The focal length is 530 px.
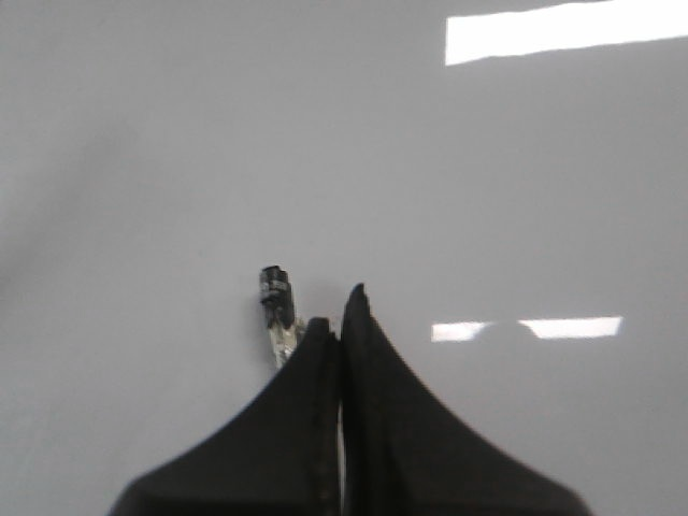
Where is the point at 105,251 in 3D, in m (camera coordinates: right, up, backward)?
(-0.175, -0.012, -0.388)

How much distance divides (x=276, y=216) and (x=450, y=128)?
144 millimetres

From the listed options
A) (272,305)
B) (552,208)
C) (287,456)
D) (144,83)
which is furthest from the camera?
(144,83)

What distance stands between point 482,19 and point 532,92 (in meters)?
0.070

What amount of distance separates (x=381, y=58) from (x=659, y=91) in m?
0.203

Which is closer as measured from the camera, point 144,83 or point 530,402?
point 530,402

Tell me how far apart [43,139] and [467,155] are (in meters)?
0.324

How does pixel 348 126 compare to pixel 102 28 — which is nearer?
pixel 348 126

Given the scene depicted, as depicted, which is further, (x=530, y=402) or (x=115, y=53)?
(x=115, y=53)

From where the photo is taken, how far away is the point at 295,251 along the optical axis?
379 mm

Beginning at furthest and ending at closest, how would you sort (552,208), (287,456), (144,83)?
1. (144,83)
2. (552,208)
3. (287,456)

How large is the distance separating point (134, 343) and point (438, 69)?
298 mm

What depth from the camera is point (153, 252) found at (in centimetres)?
38.6

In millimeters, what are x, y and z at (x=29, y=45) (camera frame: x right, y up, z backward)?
(-257, 154, -433)

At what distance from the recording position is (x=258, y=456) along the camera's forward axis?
2.43 inches

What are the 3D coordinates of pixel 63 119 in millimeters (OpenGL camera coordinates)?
(-219, 89, -415)

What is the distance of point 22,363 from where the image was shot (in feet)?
1.228

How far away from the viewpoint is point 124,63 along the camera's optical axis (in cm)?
42.1

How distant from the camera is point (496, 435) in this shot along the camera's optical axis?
34.2 cm

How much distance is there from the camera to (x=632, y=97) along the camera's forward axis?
1.259ft

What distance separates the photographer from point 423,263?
370mm

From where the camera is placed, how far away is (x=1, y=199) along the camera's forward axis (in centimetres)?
40.3

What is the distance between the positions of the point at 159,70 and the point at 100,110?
0.181 ft
